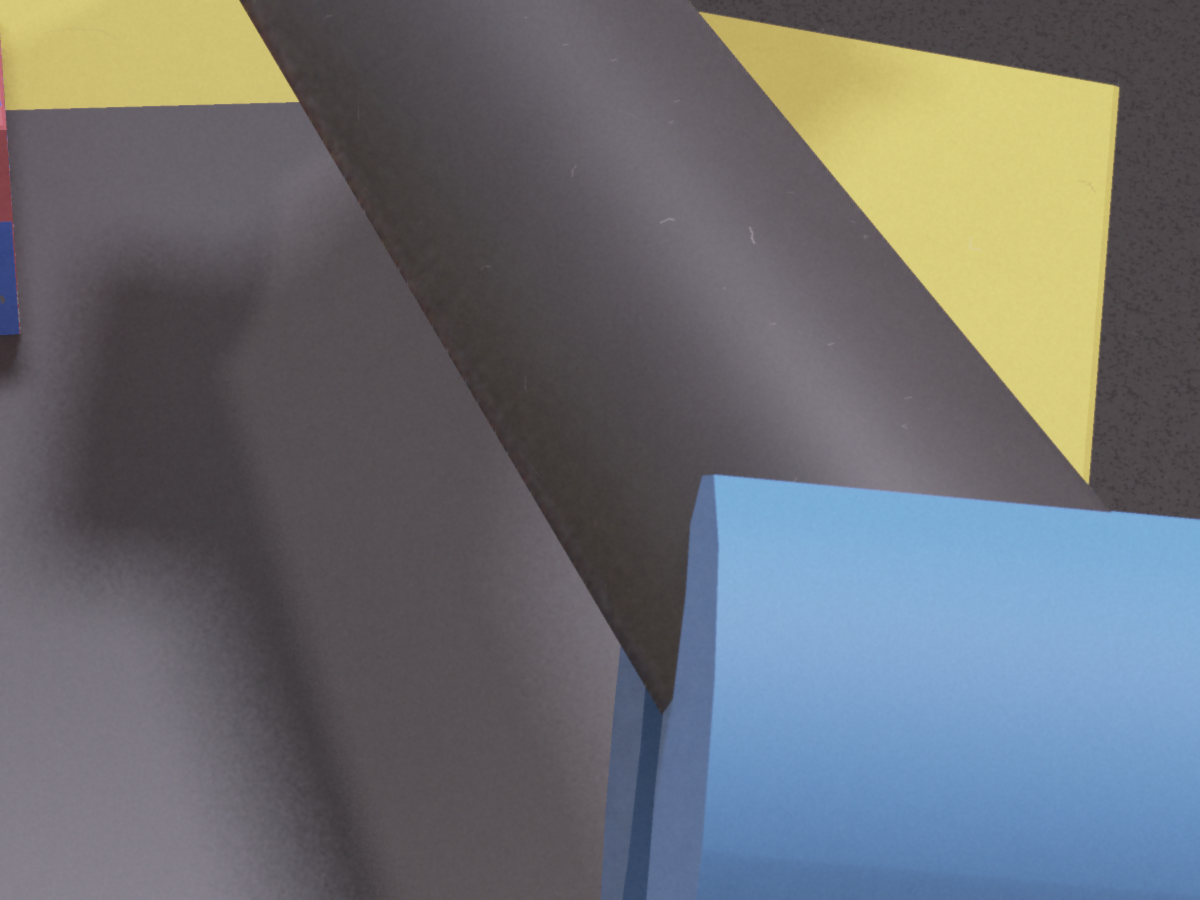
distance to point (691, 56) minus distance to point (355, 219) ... -36.1 cm
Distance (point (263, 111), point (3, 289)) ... 10.9 cm
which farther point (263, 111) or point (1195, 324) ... point (1195, 324)
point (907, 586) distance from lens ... 37.3 cm
